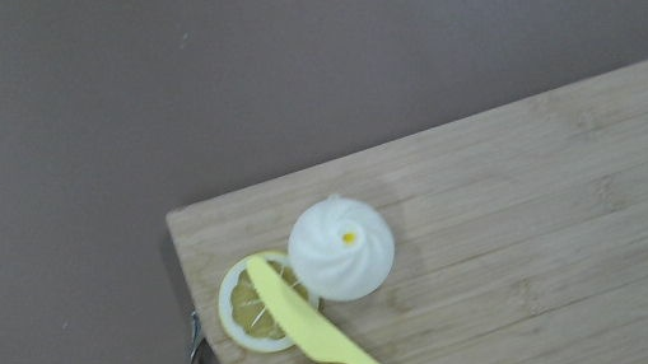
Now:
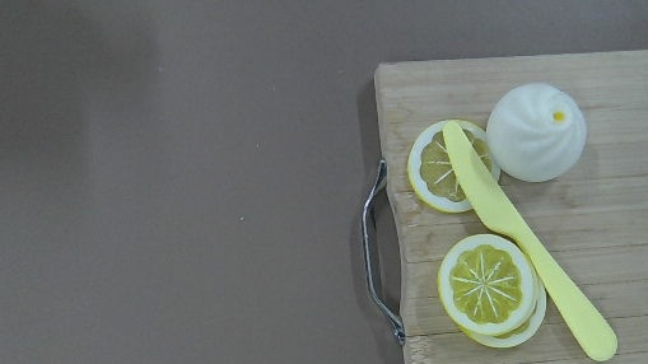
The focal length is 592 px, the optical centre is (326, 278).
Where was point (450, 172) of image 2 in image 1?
[264, 310]
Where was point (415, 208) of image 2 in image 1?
[238, 355]
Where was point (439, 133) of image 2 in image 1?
[244, 271]
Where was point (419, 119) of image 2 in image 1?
[221, 260]
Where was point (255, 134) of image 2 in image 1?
[62, 317]
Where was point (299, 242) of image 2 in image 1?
out of view
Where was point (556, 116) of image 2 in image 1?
[346, 238]
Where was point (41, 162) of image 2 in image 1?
out of view
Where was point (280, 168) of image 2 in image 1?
[95, 346]
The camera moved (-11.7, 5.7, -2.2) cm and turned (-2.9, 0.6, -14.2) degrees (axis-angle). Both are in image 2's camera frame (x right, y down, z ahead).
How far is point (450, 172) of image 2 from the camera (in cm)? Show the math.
Match in image 1: (264, 310)
Lens distortion: small
With the camera's turn undone = (264, 310) rotated by (2.9, -0.6, 14.2) degrees = (256, 263)
Shift in x = 256 − 450 = -194 px
Pixels from centre = 256 − 326 = -70 px
Depth = (focal length × move right − pixels from centre × move ahead) ÷ shift = (592 × (-11.7) − (-70) × (-2.2)) ÷ (-194) = (-6926.4 − 154) ÷ (-194) = -7080.4 ÷ (-194) = 36.5 cm
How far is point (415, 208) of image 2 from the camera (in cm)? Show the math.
Match in image 1: (238, 355)
Lens distortion: small
With the camera's turn undone = (238, 355) rotated by (2.9, -0.6, 14.2) degrees = (220, 301)
Shift in x = 220 − 415 = -195 px
Pixels from centre = 220 − 326 = -106 px
Depth = (focal length × move right − pixels from centre × move ahead) ÷ shift = (592 × (-11.7) − (-106) × (-2.2)) ÷ (-195) = (-6926.4 − 233.2) ÷ (-195) = -7159.6 ÷ (-195) = 36.7 cm
